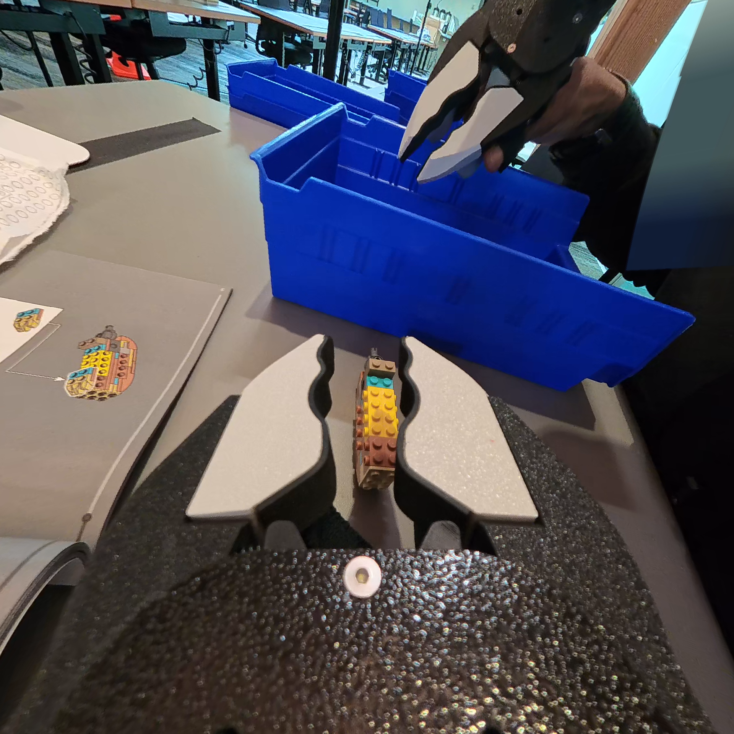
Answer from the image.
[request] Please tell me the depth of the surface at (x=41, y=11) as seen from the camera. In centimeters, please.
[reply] 121.2 centimeters
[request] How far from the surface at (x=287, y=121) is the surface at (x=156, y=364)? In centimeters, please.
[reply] 55.2 centimeters
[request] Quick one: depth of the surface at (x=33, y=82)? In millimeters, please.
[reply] 2270 millimeters
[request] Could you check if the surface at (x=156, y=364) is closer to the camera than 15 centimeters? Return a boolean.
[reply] false
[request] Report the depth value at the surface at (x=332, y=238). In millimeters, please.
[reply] 199 millimeters
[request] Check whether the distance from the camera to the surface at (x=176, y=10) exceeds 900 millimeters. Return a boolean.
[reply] true
